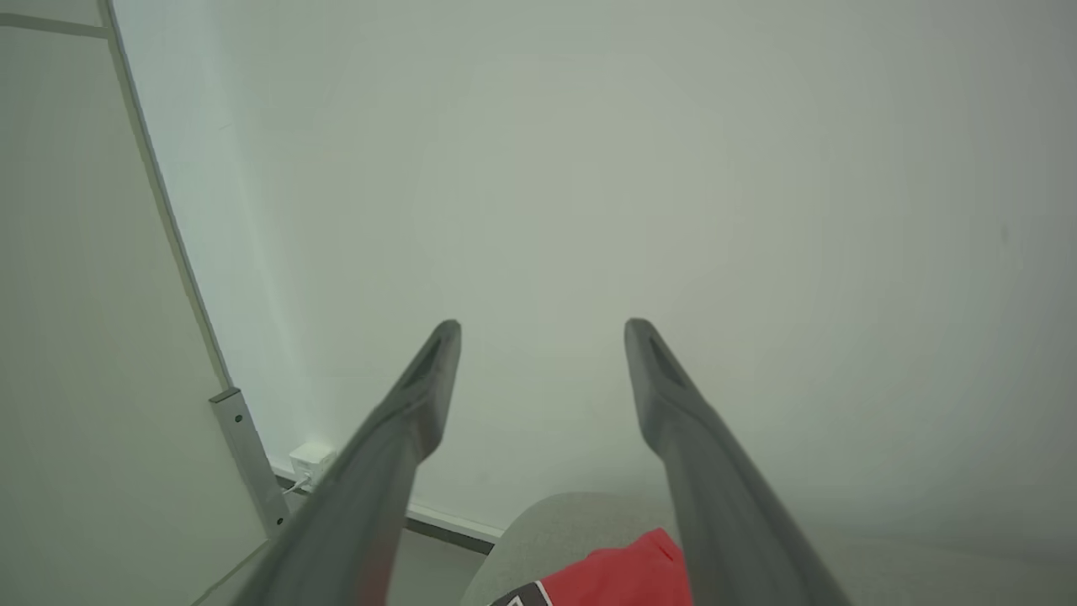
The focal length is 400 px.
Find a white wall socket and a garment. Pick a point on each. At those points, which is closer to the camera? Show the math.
White wall socket: pixel (312, 457), depth ≈ 77.1 cm
Garment: pixel (633, 575), depth ≈ 29.5 cm
Comparison: 29.5 < 77.1
Closer: garment
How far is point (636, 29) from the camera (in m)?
0.402
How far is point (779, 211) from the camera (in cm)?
39.9
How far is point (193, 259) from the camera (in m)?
0.614
